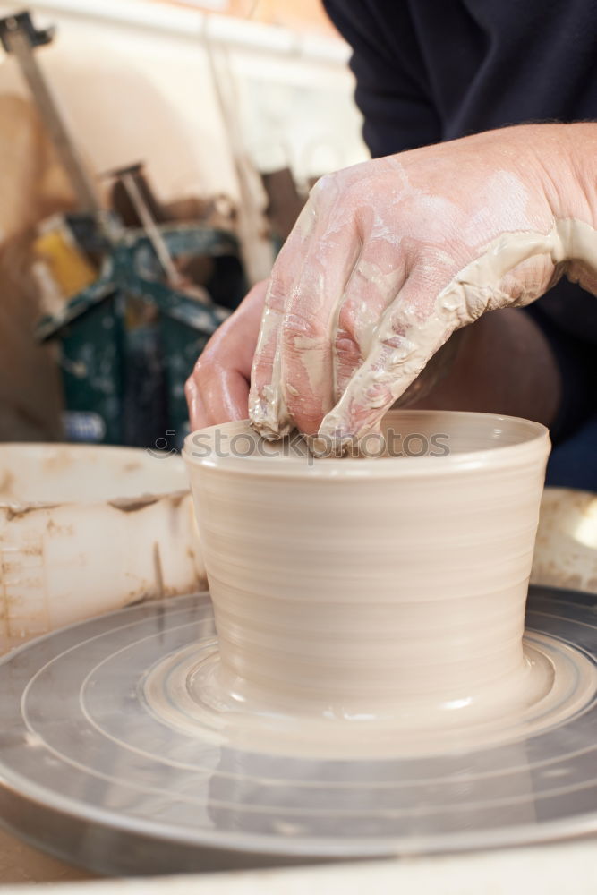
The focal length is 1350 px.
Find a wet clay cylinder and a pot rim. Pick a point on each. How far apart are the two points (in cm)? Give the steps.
Wet clay cylinder: at (372, 566), depth ≈ 53.5 cm
Pot rim: at (391, 464), depth ≈ 52.5 cm
Difference across the image ≈ 4.1 cm
Depth difference = 53.5 - 52.5 = 1.0 cm
Distance = √(difference across the image² + depth difference²) = √(4.1² + 1.0²) = 4.2 cm
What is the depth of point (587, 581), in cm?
73.7
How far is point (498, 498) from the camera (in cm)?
54.6
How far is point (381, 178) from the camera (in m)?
0.56
